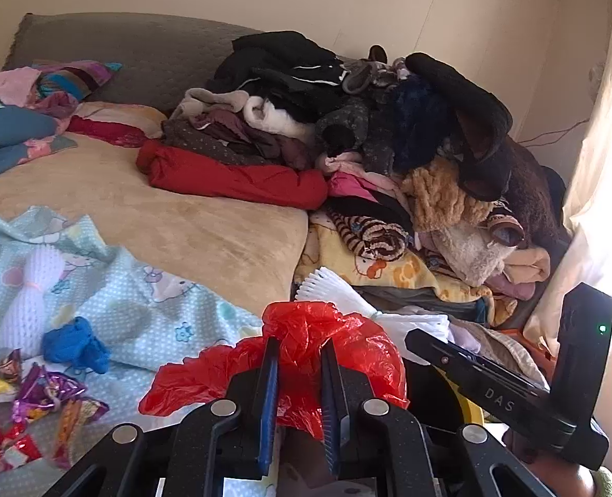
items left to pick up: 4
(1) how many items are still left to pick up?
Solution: there are 4 items left to pick up.
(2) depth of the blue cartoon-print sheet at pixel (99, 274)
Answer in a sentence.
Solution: The blue cartoon-print sheet at pixel (99, 274) is at a depth of 33.6 cm.
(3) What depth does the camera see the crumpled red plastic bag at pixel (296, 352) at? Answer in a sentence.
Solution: The camera is separated from the crumpled red plastic bag at pixel (296, 352) by 11.1 cm.
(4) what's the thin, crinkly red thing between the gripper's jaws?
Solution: a plastic bag
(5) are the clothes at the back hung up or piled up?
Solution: piled up
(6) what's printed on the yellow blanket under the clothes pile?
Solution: cartoon characters
